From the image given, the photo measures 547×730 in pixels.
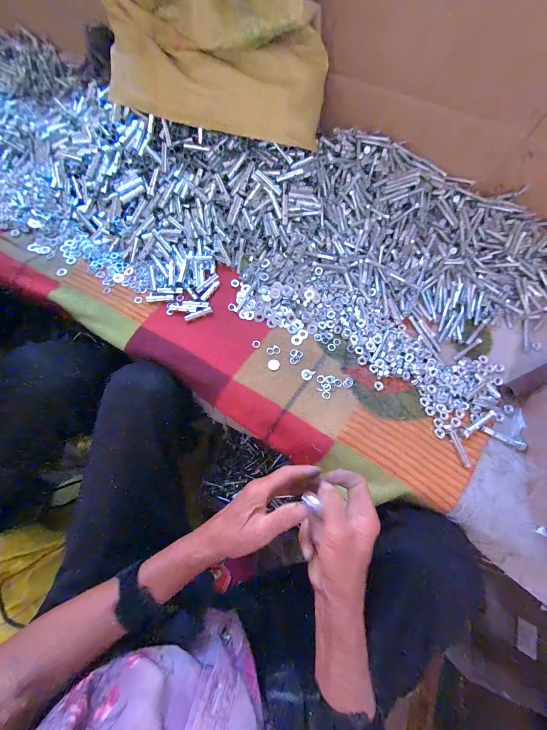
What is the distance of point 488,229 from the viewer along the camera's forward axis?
46.6 centimetres

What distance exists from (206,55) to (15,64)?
0.567 m

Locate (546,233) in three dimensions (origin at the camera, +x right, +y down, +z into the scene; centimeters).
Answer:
(46.0, -22.0, 47.2)

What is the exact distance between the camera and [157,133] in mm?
448

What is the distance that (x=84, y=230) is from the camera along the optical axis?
0.512 m

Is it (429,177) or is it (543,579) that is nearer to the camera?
(543,579)

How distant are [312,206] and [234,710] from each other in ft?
2.053

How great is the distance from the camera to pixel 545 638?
48.6 centimetres

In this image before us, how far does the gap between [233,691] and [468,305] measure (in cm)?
56.2

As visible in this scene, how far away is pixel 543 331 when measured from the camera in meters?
0.442

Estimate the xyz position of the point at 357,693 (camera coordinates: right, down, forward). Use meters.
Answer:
(0.070, 0.275, 0.235)

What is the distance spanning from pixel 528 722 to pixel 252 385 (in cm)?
73.0

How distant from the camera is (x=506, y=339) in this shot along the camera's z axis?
0.435 metres

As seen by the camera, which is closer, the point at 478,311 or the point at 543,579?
the point at 543,579

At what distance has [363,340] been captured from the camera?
1.410ft

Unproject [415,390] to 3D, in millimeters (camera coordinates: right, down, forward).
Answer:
(207, 37, 409)

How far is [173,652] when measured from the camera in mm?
293

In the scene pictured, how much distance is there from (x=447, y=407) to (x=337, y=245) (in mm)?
298

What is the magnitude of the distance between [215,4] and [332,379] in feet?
1.688

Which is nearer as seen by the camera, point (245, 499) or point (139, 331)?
point (245, 499)

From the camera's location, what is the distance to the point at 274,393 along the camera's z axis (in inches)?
16.11

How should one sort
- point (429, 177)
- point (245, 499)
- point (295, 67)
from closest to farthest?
point (245, 499), point (295, 67), point (429, 177)

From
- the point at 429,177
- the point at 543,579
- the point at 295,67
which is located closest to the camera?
the point at 543,579
